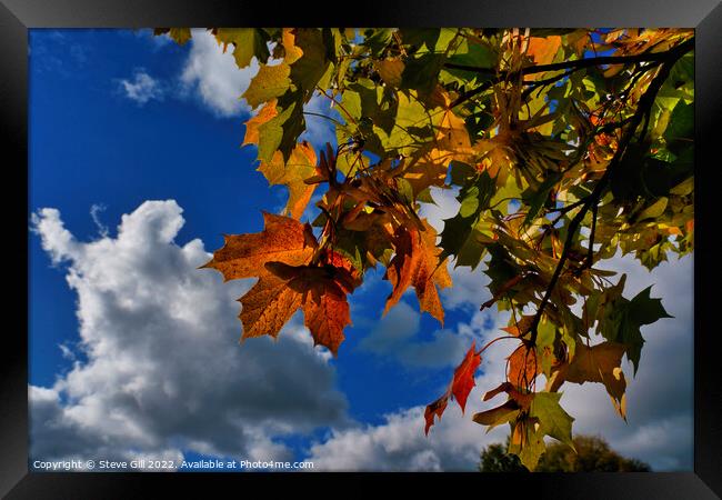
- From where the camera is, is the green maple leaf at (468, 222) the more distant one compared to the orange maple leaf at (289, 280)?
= Yep.
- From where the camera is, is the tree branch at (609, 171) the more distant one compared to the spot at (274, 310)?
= Yep.
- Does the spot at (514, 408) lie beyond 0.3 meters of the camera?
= Yep.
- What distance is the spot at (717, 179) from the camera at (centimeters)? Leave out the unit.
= 70.8
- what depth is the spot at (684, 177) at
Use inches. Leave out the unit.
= 29.3
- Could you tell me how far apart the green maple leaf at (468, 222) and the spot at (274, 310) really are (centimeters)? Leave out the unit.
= 22.1
